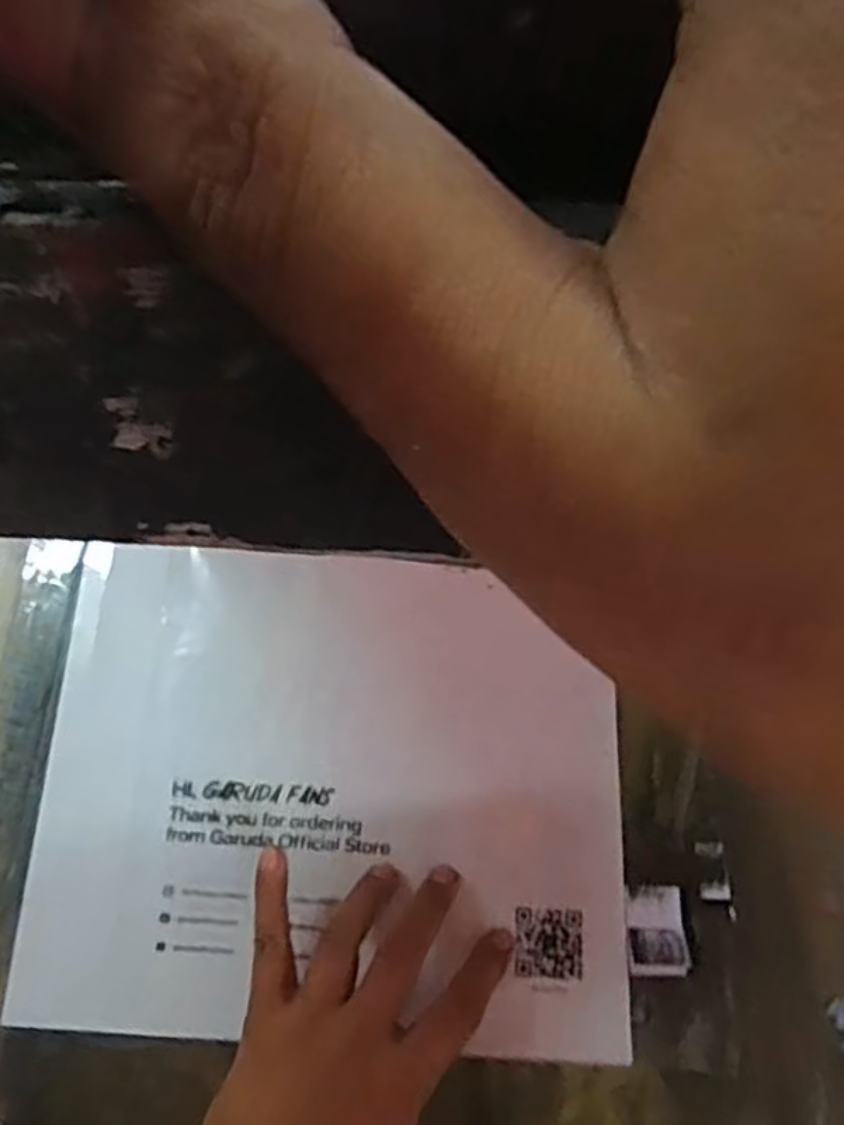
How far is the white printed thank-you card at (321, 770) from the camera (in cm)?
44.2
